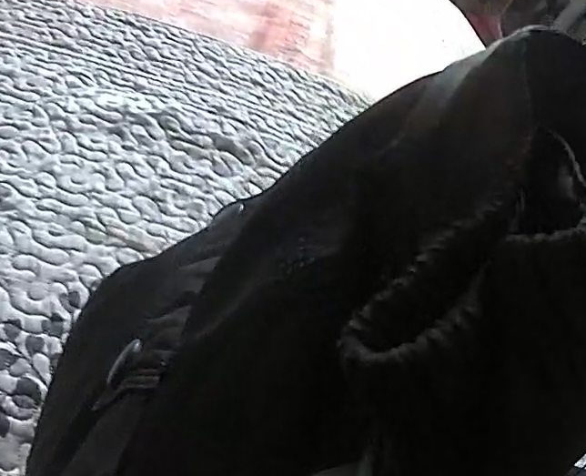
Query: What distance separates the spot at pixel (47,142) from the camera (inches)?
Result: 20.3
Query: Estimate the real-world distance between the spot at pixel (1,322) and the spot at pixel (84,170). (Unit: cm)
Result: 18.2
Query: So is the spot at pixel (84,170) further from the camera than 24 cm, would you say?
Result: yes
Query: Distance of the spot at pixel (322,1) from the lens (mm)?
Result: 1108
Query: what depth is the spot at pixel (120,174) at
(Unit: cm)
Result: 52.7
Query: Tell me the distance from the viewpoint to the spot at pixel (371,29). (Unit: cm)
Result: 111.1
